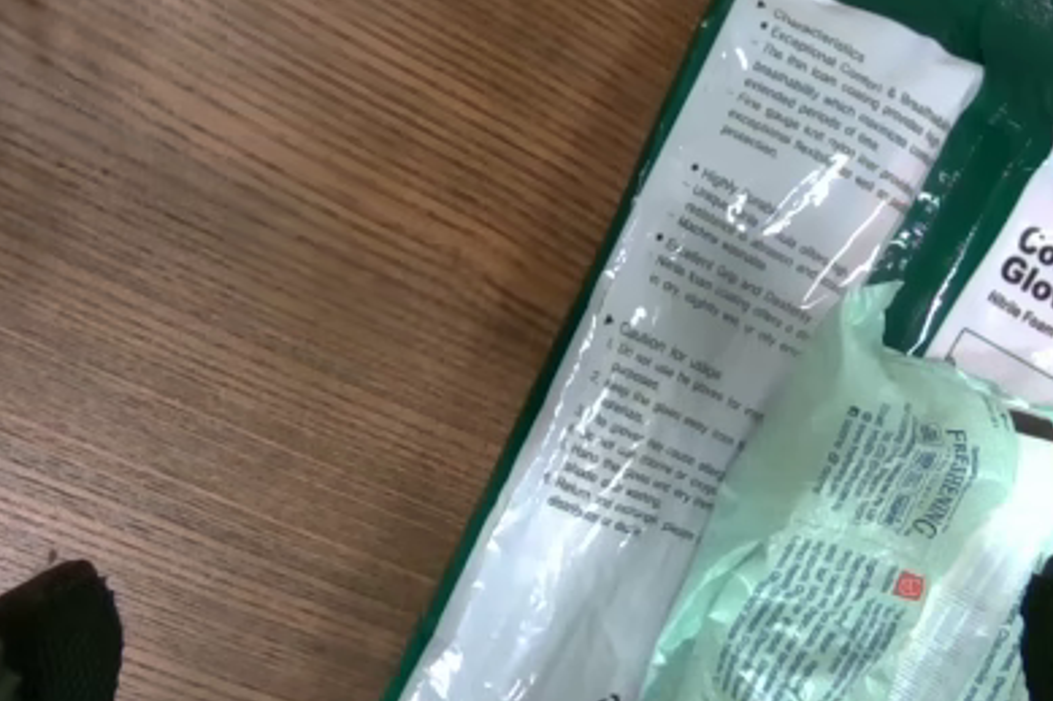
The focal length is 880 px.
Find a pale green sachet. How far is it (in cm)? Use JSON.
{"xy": [908, 491], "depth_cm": 14.9}
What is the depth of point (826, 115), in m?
0.18
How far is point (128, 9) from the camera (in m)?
0.17
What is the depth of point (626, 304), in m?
0.18
